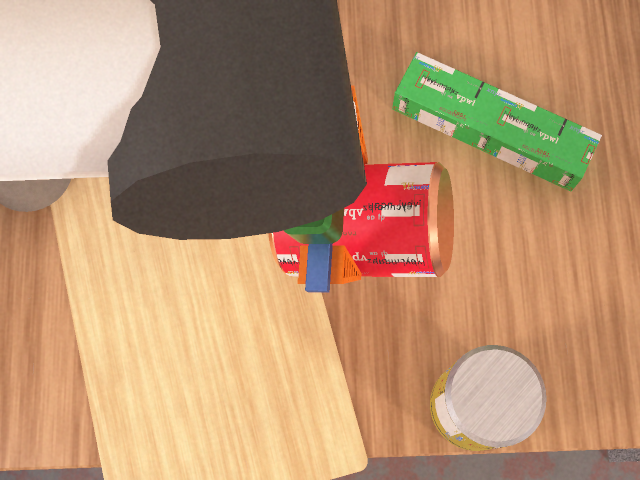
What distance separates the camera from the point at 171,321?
747mm

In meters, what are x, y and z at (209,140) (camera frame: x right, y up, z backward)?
(-0.038, 0.034, -0.294)

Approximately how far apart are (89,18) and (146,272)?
47.4cm

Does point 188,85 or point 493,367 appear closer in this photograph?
point 188,85

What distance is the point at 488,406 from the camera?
618mm

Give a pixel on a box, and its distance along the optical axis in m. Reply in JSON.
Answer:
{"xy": [495, 122], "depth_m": 0.754}

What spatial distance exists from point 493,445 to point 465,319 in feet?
0.504

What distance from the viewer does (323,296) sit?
754 mm

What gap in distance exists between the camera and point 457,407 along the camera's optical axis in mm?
619

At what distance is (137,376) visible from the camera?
735 mm

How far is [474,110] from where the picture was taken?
0.757m

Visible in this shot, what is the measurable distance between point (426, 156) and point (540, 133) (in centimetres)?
10.4

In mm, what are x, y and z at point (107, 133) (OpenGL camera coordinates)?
(-77, 39, -311)

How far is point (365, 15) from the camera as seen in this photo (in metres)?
0.826

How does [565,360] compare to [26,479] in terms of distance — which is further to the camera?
[26,479]

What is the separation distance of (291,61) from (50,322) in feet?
1.691

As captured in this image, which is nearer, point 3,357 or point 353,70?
point 3,357

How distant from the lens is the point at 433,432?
722 millimetres
